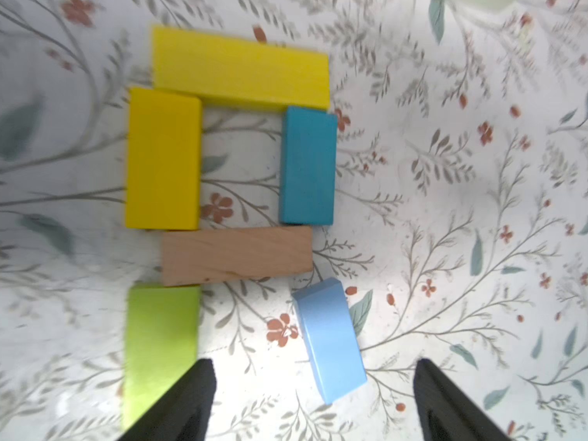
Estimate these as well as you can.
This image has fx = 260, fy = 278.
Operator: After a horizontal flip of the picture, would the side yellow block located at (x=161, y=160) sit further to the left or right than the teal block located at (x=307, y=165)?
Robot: right
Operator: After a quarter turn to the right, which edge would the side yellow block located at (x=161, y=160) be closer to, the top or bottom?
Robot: top
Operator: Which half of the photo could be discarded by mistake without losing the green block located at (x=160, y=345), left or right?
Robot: right
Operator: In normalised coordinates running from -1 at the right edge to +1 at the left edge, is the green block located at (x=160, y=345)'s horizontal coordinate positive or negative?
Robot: positive
